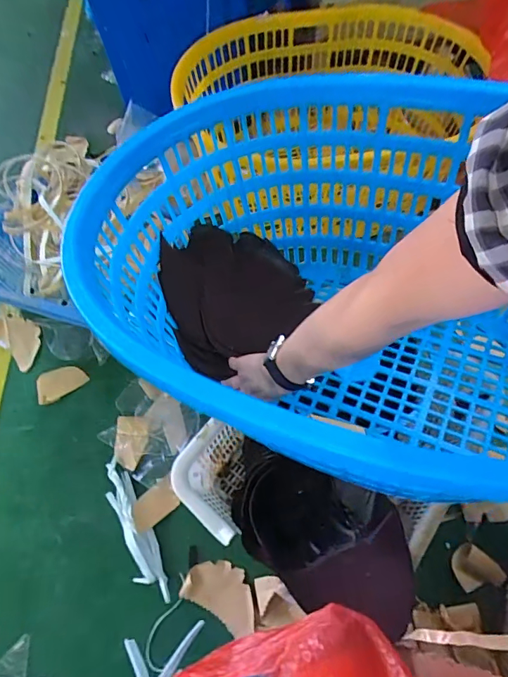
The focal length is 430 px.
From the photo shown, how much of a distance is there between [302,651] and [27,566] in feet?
1.62

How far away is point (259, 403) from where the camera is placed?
1.037 feet

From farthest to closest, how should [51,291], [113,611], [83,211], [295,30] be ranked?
1. [295,30]
2. [51,291]
3. [113,611]
4. [83,211]

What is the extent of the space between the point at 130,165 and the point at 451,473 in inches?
18.75

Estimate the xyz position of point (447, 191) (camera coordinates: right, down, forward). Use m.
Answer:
(0.273, -0.207, 0.605)

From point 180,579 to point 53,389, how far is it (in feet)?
1.31

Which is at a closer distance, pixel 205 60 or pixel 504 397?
pixel 504 397

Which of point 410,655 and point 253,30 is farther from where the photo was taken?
point 253,30

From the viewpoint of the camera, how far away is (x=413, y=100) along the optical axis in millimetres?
534

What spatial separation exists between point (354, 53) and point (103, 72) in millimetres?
611

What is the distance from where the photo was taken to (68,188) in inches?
30.85

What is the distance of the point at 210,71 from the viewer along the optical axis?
0.87m

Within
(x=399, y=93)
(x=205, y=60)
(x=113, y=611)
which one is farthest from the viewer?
(x=205, y=60)

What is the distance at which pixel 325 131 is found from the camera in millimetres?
621

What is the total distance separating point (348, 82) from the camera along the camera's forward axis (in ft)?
1.86

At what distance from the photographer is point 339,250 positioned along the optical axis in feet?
2.44

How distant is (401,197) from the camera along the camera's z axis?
2.067 feet

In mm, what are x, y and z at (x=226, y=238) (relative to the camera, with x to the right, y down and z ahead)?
(-45, -165, 710)

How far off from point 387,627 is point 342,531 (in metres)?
0.12

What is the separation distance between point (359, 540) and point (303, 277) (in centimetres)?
42.9

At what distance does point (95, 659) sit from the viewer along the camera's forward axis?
0.62m

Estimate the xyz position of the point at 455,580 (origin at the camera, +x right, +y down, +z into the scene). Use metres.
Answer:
(0.311, 0.373, 0.661)
